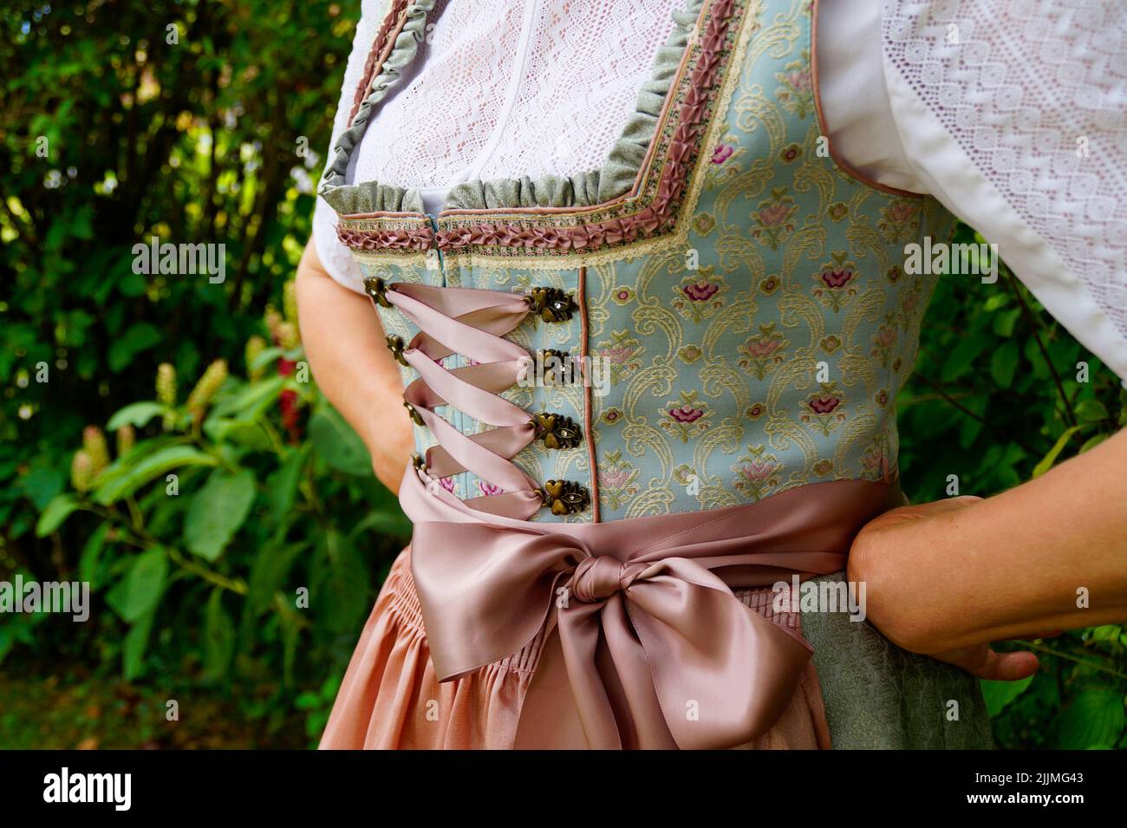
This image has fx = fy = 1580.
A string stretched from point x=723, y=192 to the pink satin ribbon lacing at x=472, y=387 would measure 18.3 cm.
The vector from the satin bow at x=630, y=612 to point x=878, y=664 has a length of 12.9 cm.
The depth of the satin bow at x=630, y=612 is 81.9 cm.
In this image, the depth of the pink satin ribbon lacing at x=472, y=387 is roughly 84.5 cm.
